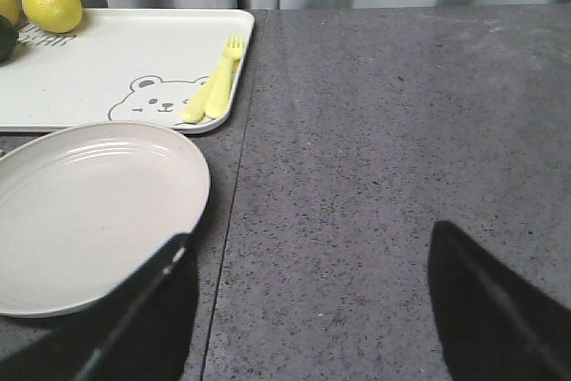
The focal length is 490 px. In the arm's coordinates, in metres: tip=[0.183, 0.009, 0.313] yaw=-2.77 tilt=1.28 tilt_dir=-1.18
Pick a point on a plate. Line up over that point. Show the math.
Plate: pixel (90, 198)
Spot straight below the gripper: below the picture
Gap right in the picture ≈ -0.205 m
Gap up in the picture ≈ 0.227 m
Picture right, in the arm's axes = (cos(yaw), sin(yaw)) = (cos(-2.77), sin(-2.77)) = (-0.932, -0.363)
Picture up, in the arm's axes = (-sin(yaw), cos(yaw)) = (0.363, -0.932)
Move = gap right · picture right + gap up · picture up = -0.205 · (-0.932, -0.363) + 0.227 · (0.363, -0.932) = (0.273, -0.137) m
Target = tip + move = (0.183, 0.009) + (0.273, -0.137) = (0.456, -0.128) m
Distance to move = √(0.273² + (-0.137)²) = 0.305 m
Lined up to begin with (within 0.02 m)? 0.305 ≥ 0.02, so no
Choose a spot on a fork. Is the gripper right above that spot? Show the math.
Fork: pixel (210, 101)
Spot straight below the gripper: below the picture
Gap right in the picture ≈ -0.121 m
Gap up in the picture ≈ 0.355 m
Picture right, in the arm's axes = (cos(yaw), sin(yaw)) = (cos(-2.77), sin(-2.77)) = (-0.932, -0.363)
Picture up, in the arm's axes = (-sin(yaw), cos(yaw)) = (0.363, -0.932)
Move = gap right · picture right + gap up · picture up = -0.121 · (-0.932, -0.363) + 0.355 · (0.363, -0.932) = (0.242, -0.287) m
Target = tip + move = (0.183, 0.009) + (0.242, -0.287) = (0.425, -0.278) m
Distance to move = √(0.242² + (-0.287)²) = 0.375 m
Lined up (within 0.02 m)? 0.375 ≥ 0.02, so no
